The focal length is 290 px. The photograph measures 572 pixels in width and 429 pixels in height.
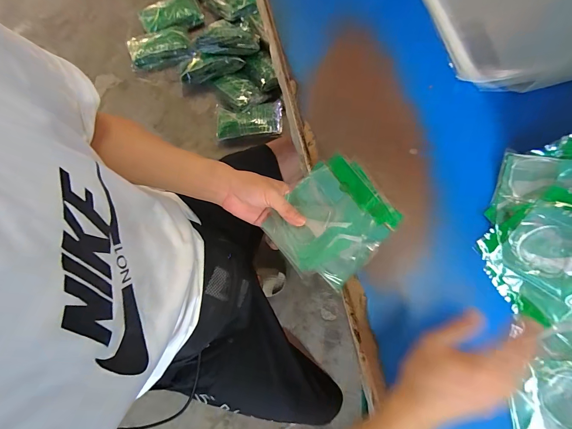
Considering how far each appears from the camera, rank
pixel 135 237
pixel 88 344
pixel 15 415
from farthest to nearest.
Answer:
pixel 135 237 → pixel 88 344 → pixel 15 415

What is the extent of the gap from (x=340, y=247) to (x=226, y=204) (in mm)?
175

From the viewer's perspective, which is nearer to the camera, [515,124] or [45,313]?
[45,313]

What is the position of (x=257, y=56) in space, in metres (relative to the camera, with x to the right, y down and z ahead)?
(-0.120, -0.672, 1.253)

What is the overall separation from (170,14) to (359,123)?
4.360 ft

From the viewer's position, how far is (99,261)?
0.293 m

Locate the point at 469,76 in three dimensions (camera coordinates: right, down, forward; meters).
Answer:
(0.306, -0.230, 0.492)

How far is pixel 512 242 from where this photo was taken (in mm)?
419

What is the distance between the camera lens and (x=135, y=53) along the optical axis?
1.307 meters

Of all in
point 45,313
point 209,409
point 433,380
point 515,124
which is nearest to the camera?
point 45,313

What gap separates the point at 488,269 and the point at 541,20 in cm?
74.9

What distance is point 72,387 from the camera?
23.6 cm

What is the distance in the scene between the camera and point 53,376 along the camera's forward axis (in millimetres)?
221

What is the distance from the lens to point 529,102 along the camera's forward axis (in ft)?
1.529

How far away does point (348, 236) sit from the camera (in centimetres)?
38.1

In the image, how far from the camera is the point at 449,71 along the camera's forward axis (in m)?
0.496

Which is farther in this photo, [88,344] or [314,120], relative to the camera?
[314,120]

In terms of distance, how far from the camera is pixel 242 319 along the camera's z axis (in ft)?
1.790

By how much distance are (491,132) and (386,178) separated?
185 millimetres

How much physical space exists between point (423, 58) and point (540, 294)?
0.413 meters

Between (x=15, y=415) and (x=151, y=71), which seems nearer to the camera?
(x=15, y=415)

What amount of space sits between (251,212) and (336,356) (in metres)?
0.866

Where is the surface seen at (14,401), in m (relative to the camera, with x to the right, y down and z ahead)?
(-0.177, 0.122, 0.193)
